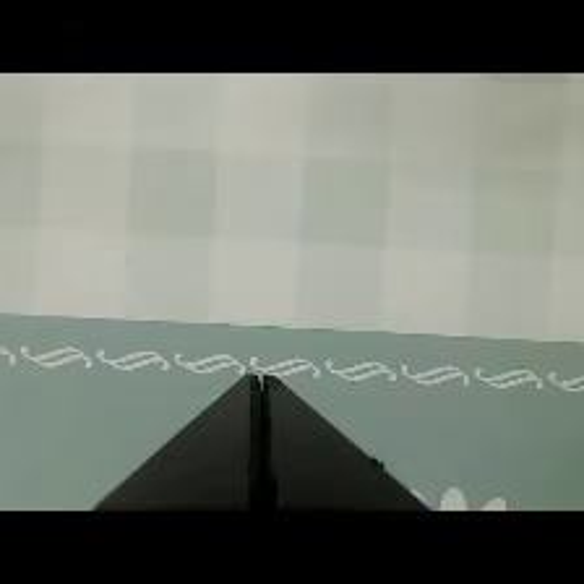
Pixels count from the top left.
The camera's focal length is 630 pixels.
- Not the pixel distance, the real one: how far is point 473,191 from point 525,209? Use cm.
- 2.6 centimetres
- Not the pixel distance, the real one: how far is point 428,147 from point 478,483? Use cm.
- 16.0 centimetres
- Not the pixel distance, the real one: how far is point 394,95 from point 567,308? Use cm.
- 12.9 centimetres
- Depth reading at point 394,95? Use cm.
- 29.1 centimetres
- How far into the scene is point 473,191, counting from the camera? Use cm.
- 29.3 centimetres
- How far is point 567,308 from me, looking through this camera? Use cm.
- 29.5 centimetres
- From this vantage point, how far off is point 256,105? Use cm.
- 29.0 centimetres
